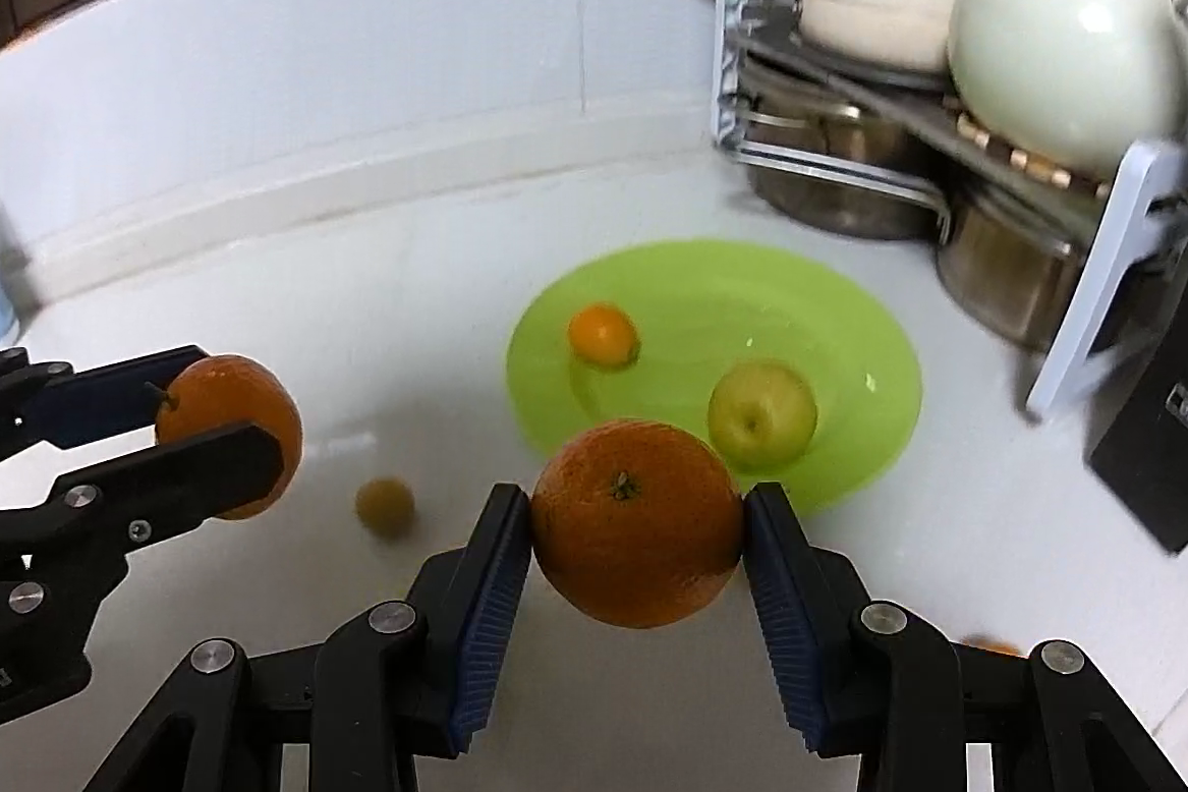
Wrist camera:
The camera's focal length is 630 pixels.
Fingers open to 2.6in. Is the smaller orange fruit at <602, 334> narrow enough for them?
Yes.
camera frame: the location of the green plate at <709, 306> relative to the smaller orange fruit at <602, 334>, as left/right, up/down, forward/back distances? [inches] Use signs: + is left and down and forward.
-2.5, -0.6, +2.3
